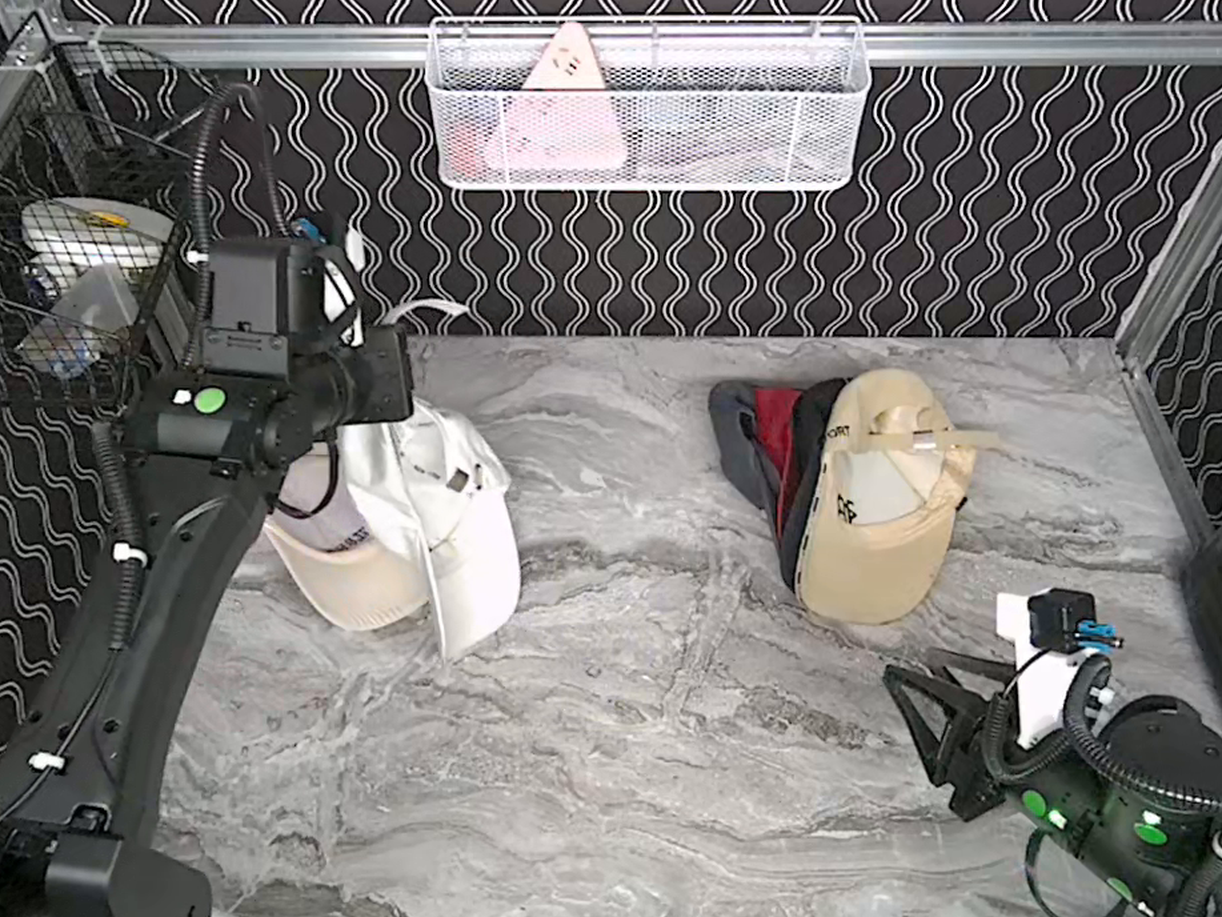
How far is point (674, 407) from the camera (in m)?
1.166
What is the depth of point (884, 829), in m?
0.866
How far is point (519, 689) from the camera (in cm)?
94.5
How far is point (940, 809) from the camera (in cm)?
87.6
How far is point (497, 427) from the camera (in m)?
1.154
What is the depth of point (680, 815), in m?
0.873
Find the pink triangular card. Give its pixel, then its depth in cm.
(548, 133), 89.4 cm
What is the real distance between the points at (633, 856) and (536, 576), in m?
0.294
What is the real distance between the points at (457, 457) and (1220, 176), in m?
0.858
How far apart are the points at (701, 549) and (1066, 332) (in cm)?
59.2
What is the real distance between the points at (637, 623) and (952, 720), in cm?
42.4
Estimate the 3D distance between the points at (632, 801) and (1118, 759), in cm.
47.4
